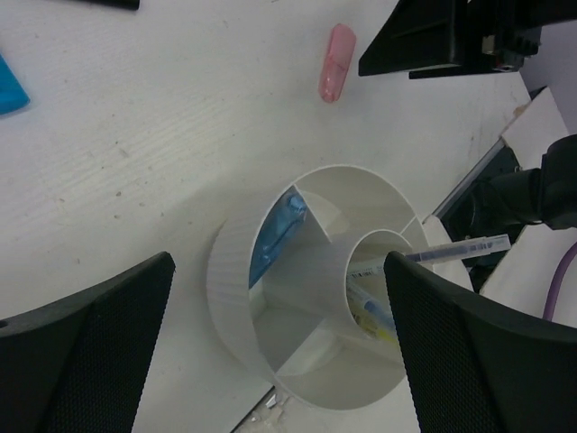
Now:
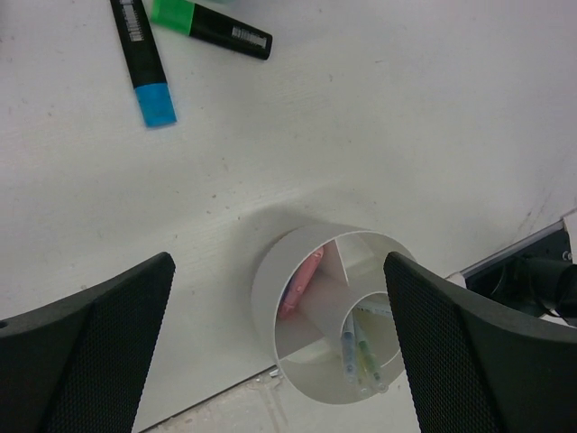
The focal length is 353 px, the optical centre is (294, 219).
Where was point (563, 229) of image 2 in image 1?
[505, 146]
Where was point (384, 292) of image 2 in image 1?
[379, 232]
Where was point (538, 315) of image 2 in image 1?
[519, 233]
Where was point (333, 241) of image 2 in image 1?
[292, 188]
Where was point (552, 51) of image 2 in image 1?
out of view
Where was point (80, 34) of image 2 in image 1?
out of view
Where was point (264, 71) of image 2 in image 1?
[140, 25]
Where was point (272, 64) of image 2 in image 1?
[148, 15]
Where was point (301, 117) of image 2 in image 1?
[205, 75]
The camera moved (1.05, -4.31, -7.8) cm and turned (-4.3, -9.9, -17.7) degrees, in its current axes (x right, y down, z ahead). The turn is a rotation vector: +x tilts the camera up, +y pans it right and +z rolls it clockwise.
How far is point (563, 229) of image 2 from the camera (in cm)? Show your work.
Same point in image 1: (505, 146)
Lens distortion: small
Without the rotation = (505, 146) rotated by (4.3, 9.9, 17.7) degrees = (620, 195)
Parallax in x = 620 − 563 = 57 px
Pixels from centre = 620 − 294 = 326 px
Depth = (focal length × move right − pixels from centre × move ahead) ÷ parallax = (353 × 1.05 − 326 × (-7.8)) ÷ 57 = (370.65 − (-2542.8)) ÷ 57 = 2913.45 ÷ 57 = 51.1 cm
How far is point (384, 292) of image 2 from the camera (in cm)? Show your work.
Same point in image 1: (379, 232)
Lens distortion: small
Without the rotation = (379, 232) rotated by (4.3, 9.9, 17.7) degrees = (441, 242)
Parallax in x = 441 − 384 = 57 px
Pixels from centre = 441 − 294 = 147 px
Depth = (focal length × move right − pixels from centre × move ahead) ÷ parallax = (353 × 1.05 − 147 × (-7.8)) ÷ 57 = (370.65 − (-1146.6)) ÷ 57 = 1517.25 ÷ 57 = 26.6 cm
